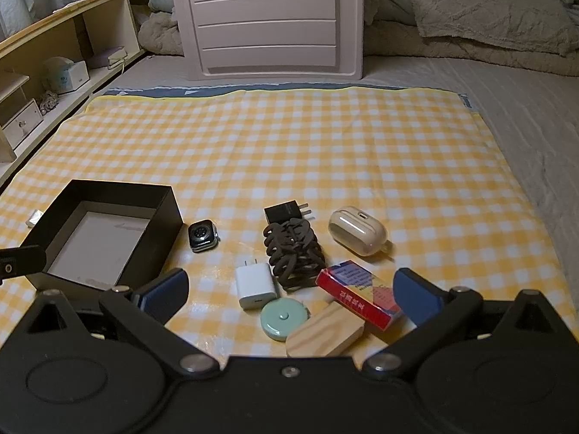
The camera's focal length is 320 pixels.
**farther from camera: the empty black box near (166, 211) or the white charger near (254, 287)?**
The empty black box.

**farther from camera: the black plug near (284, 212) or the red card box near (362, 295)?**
The black plug.

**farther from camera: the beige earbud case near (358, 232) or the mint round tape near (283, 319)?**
The beige earbud case.

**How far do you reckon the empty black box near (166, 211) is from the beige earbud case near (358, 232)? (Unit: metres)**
0.245 m.

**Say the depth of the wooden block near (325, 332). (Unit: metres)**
0.291 m.

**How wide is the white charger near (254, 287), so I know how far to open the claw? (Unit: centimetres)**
4.4 cm.

